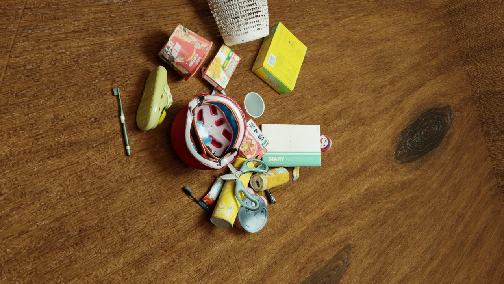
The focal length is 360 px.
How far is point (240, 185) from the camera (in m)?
1.067
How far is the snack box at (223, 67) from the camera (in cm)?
116.0
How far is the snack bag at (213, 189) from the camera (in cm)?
109.8
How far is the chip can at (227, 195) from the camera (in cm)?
109.4
